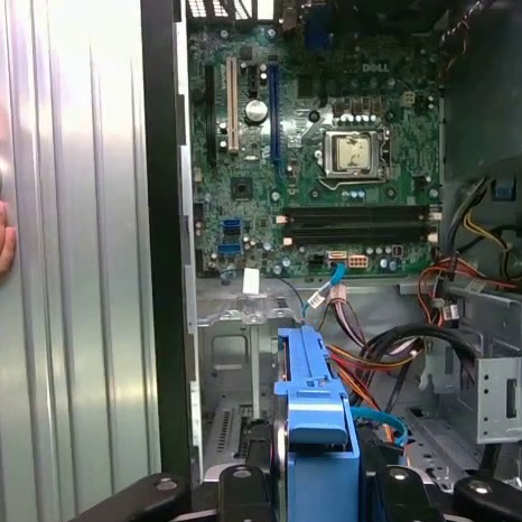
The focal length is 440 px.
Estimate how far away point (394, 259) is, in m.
0.443
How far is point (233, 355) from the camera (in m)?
0.460
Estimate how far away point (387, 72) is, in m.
0.430
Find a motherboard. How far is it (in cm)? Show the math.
Pixel: (316, 142)
Opposite edges: (314, 48), (317, 275)
Size in the image = √((317 − 314)² + (275 − 48)²) = 227 px
Real size ≈ 22.1 cm
Depth = focal length × real size ÷ size in the image = 440 × 22.1 ÷ 227 = 42.8 cm
